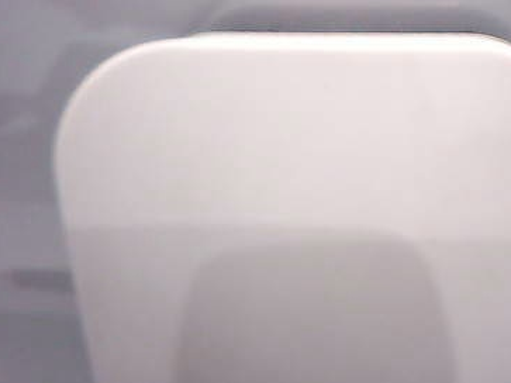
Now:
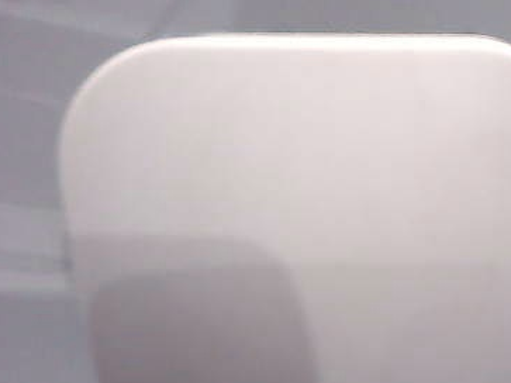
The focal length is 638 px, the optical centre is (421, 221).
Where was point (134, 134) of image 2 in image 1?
moved
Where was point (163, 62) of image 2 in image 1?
on the gripper
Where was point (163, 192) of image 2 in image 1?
moved
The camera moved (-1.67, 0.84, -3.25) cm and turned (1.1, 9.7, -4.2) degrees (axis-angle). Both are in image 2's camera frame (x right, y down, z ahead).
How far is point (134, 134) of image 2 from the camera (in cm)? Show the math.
In image 1: it moved, so can't triangulate
Estimated depth ≈ 7.1 cm
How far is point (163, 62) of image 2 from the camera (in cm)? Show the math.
In image 1: it moves with the camera, so can't triangulate
Estimated depth ≈ 6.8 cm
